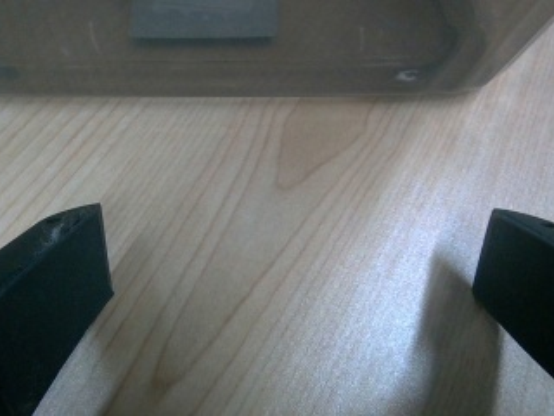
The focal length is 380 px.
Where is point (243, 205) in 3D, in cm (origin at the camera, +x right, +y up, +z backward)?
(-1.0, 0.1, -10.6)

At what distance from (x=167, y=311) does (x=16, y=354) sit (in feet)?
0.127

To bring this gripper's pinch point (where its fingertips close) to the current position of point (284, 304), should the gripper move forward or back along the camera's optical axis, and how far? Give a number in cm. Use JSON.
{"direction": "back", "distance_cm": 1.9}

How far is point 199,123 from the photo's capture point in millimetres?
117

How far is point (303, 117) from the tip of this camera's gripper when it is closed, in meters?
0.037

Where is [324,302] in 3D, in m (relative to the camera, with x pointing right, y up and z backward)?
(0.012, -0.024, -0.095)

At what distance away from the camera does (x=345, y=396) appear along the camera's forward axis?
0.086 m

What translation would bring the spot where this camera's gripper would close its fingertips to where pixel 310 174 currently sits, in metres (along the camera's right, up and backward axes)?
(0.007, 0.017, 0.003)

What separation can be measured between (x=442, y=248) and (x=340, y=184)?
32mm

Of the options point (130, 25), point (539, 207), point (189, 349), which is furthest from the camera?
point (130, 25)

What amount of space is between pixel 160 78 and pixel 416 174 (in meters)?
0.087

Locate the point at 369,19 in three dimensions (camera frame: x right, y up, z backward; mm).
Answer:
(34, 69, -140)

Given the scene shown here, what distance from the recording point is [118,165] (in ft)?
0.357

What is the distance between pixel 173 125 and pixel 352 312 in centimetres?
7.6

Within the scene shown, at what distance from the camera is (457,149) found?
11.7 centimetres

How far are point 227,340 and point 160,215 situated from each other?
3.8 cm

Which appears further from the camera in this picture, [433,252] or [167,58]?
[167,58]

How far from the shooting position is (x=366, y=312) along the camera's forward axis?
95 mm

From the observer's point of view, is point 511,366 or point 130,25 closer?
point 511,366

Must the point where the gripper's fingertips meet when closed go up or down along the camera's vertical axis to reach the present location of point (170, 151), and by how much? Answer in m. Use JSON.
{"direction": "up", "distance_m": 0.025}

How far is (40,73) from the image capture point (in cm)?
12.2

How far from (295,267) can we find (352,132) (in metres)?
0.047

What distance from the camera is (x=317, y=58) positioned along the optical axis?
0.131m

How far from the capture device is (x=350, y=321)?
9.4 cm

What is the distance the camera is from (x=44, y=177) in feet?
0.346

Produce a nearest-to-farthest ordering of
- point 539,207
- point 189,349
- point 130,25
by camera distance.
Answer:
point 189,349 → point 539,207 → point 130,25

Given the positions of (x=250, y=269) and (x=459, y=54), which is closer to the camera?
(x=250, y=269)
